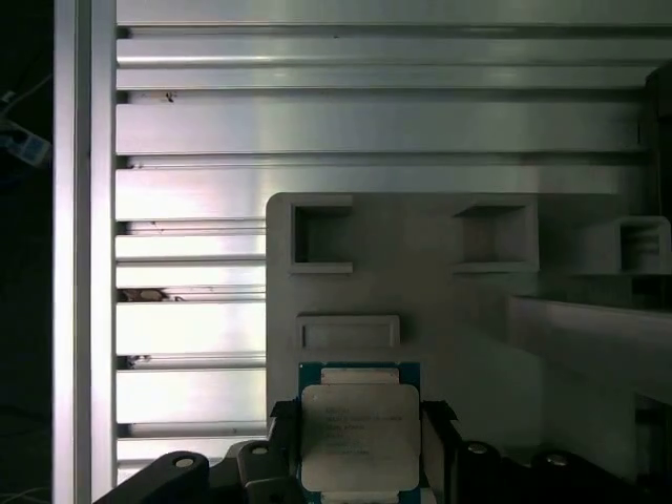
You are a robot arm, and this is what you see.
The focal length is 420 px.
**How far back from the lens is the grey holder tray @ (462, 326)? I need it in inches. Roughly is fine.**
10 in

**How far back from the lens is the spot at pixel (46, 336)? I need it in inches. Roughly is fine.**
41 in

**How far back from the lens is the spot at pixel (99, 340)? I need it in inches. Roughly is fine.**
10 in

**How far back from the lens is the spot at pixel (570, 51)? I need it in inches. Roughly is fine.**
10 in

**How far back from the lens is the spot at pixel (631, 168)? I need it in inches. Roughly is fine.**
10 in

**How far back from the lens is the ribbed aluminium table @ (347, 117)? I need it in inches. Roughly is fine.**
10 in

